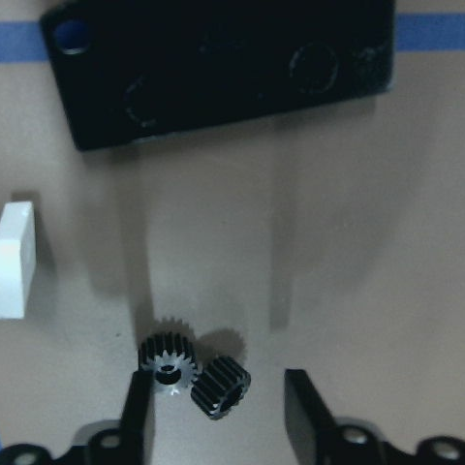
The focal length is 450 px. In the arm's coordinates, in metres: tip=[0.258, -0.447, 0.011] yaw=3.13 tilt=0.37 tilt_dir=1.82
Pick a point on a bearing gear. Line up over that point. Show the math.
Bearing gear: at (169, 356)
Where the gripper would land: (214, 378)
Gap right in the picture ≈ -0.016 m
Gap up in the picture ≈ 0.013 m
Picture right, in the arm's axes = (cos(yaw), sin(yaw)) = (cos(3.13), sin(3.13)) = (-1.000, 0.012)
Picture up, in the arm's axes = (-sin(yaw), cos(yaw)) = (-0.012, -1.000)
Move = gap right * picture right + gap up * picture up = -0.016 * (-1.000, 0.012) + 0.013 * (-0.012, -1.000) = (0.016, -0.013) m
New position = tip + move = (0.258, -0.447) + (0.016, -0.013) = (0.274, -0.460) m
Length of the move = sqrt(0.016^2 + (-0.013)^2) = 0.021 m
Already lined up (within 0.02 m)? 0.021 >= 0.02, so no
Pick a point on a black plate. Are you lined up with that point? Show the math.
Black plate: at (220, 68)
Where the gripper would land: (214, 378)
Gap right in the picture ≈ -0.001 m
Gap up in the picture ≈ 0.110 m
Picture right, in the arm's axes = (cos(yaw), sin(yaw)) = (cos(3.13), sin(3.13)) = (-1.000, 0.012)
Picture up, in the arm's axes = (-sin(yaw), cos(yaw)) = (-0.012, -1.000)
Move = gap right * picture right + gap up * picture up = -0.001 * (-1.000, 0.012) + 0.110 * (-0.012, -1.000) = (0.000, -0.110) m
New position = tip + move = (0.258, -0.447) + (0.000, -0.110) = (0.258, -0.557) m
Length of the move = sqrt(0.000^2 + (-0.110)^2) = 0.110 m
Lined up (within 0.02 m)? 0.110 >= 0.02, so no
